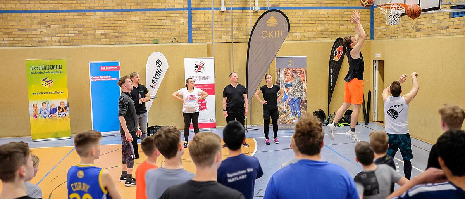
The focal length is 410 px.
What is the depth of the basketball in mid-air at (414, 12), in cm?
740.6
